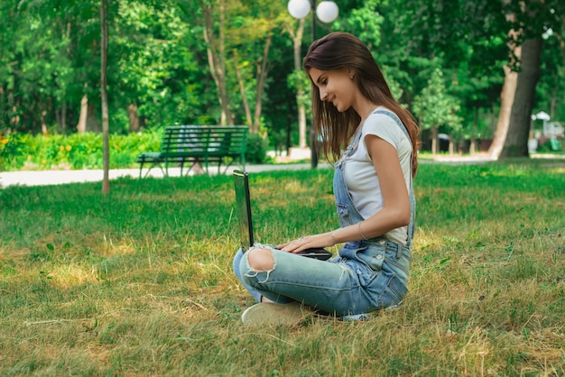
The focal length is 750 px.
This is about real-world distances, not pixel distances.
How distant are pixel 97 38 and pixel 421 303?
24.7 feet

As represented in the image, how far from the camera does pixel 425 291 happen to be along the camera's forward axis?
421 centimetres

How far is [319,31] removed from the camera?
128 feet

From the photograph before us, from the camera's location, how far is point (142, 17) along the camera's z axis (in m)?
28.0

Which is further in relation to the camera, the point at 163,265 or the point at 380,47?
the point at 380,47

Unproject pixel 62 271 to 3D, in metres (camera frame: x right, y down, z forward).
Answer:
(-1.50, 0.56, 5.14)

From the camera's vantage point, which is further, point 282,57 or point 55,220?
point 282,57

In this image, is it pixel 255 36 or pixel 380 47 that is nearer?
pixel 255 36

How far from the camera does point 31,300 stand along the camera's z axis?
4.38 meters

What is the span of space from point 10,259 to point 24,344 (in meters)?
2.51

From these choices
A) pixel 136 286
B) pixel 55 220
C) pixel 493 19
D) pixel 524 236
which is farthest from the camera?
pixel 493 19

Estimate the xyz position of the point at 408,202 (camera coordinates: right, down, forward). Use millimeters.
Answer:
(547, 61, 3277)

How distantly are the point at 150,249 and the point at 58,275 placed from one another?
96 centimetres

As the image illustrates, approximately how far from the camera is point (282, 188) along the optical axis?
1034 centimetres

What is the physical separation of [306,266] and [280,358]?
18.5 inches

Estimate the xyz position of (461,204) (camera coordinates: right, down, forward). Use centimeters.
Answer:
(196, 17, 827)

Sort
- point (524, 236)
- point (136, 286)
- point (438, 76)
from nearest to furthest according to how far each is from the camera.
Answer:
point (136, 286) < point (524, 236) < point (438, 76)

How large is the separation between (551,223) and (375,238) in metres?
3.53

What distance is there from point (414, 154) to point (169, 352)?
4.73 feet

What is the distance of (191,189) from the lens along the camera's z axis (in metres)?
10.2

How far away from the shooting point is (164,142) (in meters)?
15.0

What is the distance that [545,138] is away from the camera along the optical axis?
4631 cm

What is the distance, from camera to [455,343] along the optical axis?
321 cm
